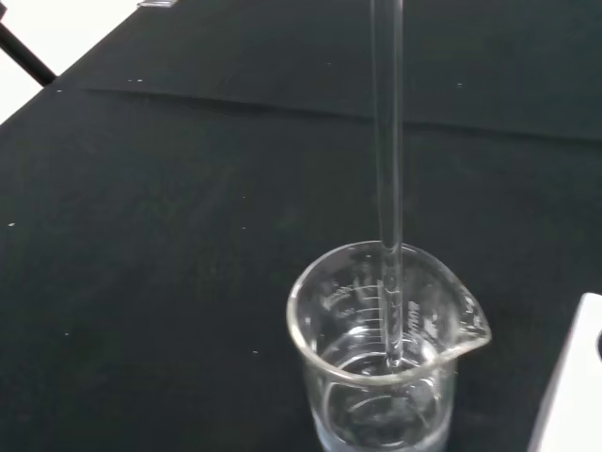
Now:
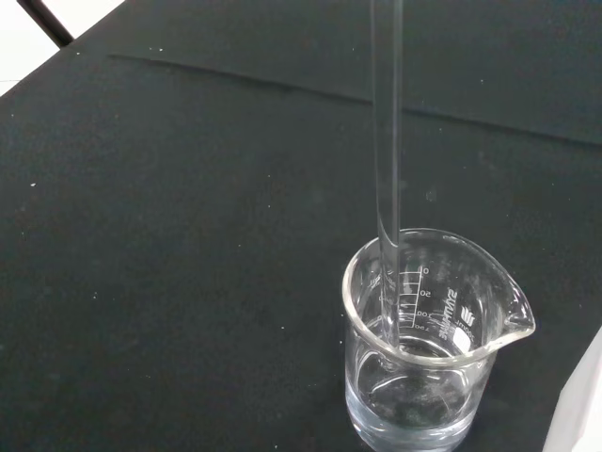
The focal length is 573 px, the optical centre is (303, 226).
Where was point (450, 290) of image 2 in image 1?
[411, 302]
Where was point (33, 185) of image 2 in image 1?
[11, 224]
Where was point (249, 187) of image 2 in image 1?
[222, 211]
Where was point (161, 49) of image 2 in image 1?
[141, 79]
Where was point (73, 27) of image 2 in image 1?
[54, 67]
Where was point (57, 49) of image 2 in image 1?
[40, 88]
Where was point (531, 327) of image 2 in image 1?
[486, 336]
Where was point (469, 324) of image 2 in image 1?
[433, 336]
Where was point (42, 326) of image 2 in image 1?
[13, 367]
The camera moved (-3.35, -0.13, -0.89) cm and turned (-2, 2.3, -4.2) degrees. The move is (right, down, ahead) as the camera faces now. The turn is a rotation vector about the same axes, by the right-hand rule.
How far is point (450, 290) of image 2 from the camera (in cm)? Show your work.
In image 1: (411, 302)
Lens distortion: small
Corrected for the turn = (411, 302) rotated by (2, -2.3, 4.2) degrees = (382, 288)
Disparity in x = 382 - 450 = -68 px
Pixels from centre = 382 - 303 = 79 px
Depth = (focal length * move right - pixels from centre * move ahead) / disparity = (573 * (-3.35) - 79 * (-0.89)) / (-68) = (-1919.55 - (-70.31)) / (-68) = -1849.24 / (-68) = 27.2 cm
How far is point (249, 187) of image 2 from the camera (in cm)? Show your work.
In image 1: (222, 211)
Lens distortion: small
Corrected for the turn = (222, 211) rotated by (2, -2.3, 4.2) degrees = (200, 184)
Disparity in x = 200 - 249 = -49 px
Pixels from centre = 200 - 303 = -103 px
Depth = (focal length * move right - pixels from centre * move ahead) / disparity = (573 * (-3.35) - (-103) * (-0.89)) / (-49) = (-1919.55 - 91.67) / (-49) = -2011.22 / (-49) = 41.0 cm
